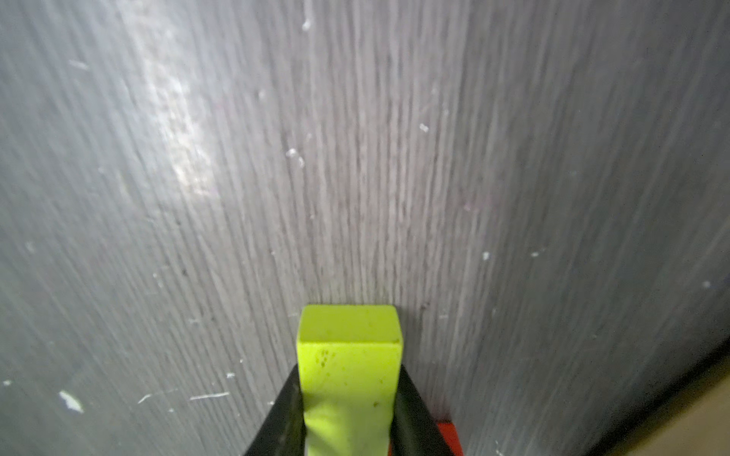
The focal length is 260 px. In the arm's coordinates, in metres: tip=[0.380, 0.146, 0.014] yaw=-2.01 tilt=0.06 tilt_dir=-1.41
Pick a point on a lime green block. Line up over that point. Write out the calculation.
Lime green block: at (350, 346)
Spot straight below the gripper: (353, 375)
Offset right in the picture ≈ -0.002 m
Offset up in the picture ≈ 0.031 m
Picture right, in the arm's axes = (cos(yaw), sin(yaw)) = (cos(-2.01), sin(-2.01)) = (-0.425, -0.905)
Picture up, in the arm's axes = (-sin(yaw), cos(yaw)) = (0.905, -0.425)
Move = offset right * picture right + offset up * picture up = -0.002 * (-0.425, -0.905) + 0.031 * (0.905, -0.425) = (0.029, -0.011) m
New position = tip + move = (0.380, 0.146) + (0.029, -0.011) = (0.409, 0.135) m
Distance to move = sqrt(0.029^2 + (-0.011)^2) = 0.031 m
Lined up already (within 0.02 m)? 0.031 >= 0.02, so no
